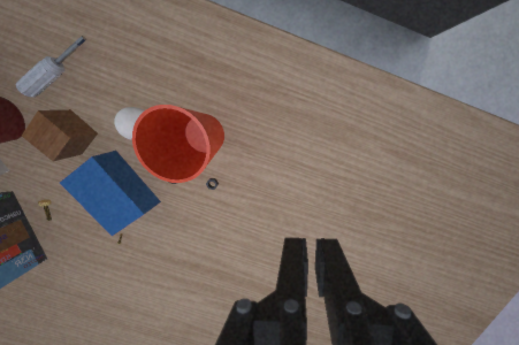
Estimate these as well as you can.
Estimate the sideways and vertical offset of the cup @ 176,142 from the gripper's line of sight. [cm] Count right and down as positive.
-13.8, -4.2
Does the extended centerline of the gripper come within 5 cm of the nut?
No.
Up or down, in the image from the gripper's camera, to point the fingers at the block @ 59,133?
up
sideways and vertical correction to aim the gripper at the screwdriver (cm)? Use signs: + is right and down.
-27.1, -11.5
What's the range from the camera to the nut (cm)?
29.6
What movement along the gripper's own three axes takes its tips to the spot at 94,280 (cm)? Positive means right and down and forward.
-30.9, 17.0, 18.5
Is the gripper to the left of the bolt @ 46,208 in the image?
No.
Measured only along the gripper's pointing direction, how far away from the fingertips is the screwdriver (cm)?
15.2
